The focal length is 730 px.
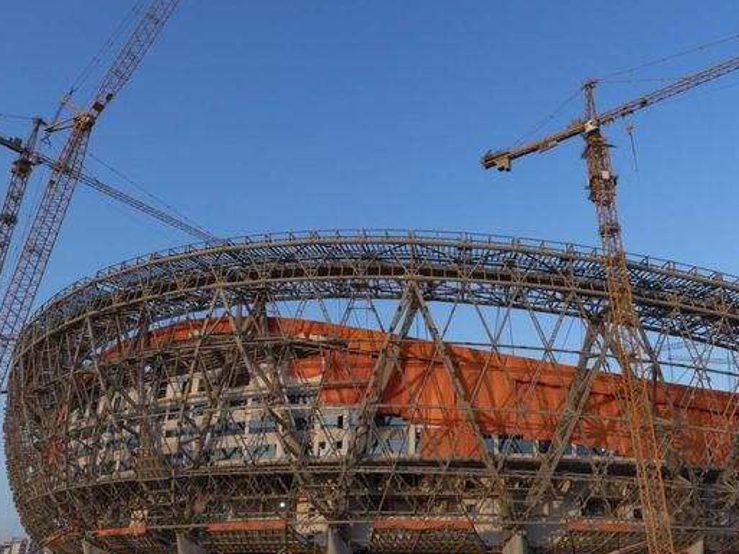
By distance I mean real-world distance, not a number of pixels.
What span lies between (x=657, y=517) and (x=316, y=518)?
66.6 feet

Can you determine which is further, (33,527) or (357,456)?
(33,527)

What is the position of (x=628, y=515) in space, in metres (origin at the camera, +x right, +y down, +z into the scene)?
(15.98, 14.72, 44.57)

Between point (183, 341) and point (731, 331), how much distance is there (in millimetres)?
36569

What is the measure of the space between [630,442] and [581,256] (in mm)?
12001

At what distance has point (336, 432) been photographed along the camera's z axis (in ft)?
145

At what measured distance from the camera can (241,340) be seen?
1804 inches

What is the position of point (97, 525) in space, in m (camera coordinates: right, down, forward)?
(-18.48, 17.02, 52.06)

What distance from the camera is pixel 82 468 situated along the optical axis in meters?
51.9

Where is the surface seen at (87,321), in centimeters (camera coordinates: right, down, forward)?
(-1951, 310, 5243)

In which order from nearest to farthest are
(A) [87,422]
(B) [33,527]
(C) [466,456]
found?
(C) [466,456] → (A) [87,422] → (B) [33,527]

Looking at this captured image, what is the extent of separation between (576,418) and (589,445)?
2.66m

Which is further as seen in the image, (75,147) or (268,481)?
(75,147)

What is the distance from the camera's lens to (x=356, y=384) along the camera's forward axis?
1747 inches

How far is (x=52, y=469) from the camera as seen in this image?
54527 mm

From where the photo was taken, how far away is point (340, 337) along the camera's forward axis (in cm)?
4559

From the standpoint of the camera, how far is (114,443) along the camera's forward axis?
5031 centimetres

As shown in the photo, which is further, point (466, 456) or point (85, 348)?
point (85, 348)

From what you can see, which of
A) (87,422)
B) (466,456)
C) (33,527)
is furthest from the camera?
(33,527)

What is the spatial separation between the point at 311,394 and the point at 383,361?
16.3 feet

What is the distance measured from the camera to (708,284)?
4697 cm

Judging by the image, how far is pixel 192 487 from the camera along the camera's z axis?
46497mm

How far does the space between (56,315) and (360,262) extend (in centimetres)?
2496
